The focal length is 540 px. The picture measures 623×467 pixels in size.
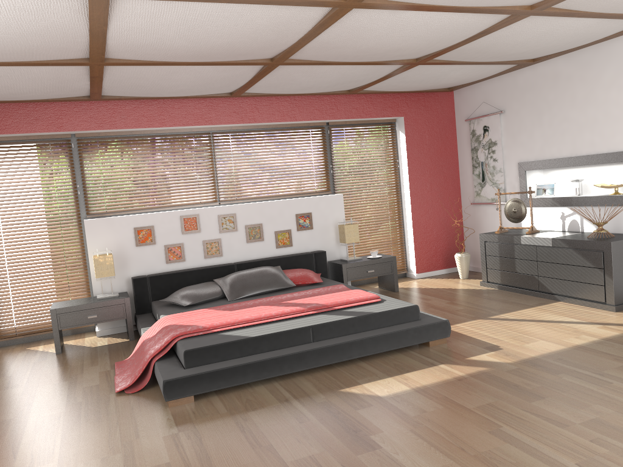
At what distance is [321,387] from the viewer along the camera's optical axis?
353 cm

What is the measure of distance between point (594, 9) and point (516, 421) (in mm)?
2897

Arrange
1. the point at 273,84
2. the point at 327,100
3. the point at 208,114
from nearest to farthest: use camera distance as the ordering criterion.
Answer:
the point at 273,84, the point at 208,114, the point at 327,100

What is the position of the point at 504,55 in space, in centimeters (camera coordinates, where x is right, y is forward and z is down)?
(174, 488, -161)

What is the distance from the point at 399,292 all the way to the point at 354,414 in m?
3.32

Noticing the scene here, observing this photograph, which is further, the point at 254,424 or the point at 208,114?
the point at 208,114

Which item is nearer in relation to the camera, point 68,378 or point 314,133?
point 68,378

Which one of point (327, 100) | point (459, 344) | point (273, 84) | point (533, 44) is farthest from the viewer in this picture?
point (327, 100)

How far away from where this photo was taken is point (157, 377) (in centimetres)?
365

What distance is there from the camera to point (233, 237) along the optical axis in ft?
19.8

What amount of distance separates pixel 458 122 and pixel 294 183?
7.79ft

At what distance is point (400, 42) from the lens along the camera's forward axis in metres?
4.02

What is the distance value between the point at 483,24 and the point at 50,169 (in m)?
4.34

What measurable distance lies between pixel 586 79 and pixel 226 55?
357cm

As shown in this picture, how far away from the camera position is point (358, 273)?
6139 millimetres

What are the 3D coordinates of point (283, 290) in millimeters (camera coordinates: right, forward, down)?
(-285, 5431, 573)

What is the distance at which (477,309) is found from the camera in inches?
204

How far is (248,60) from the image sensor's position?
4.37 metres

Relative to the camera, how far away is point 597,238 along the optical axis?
16.1 feet

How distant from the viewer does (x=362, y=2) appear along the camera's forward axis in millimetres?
3193

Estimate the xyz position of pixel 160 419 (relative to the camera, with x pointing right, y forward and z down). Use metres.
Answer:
(-0.91, 3.25, 1.12)

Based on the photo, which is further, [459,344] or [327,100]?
[327,100]

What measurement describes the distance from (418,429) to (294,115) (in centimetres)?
434
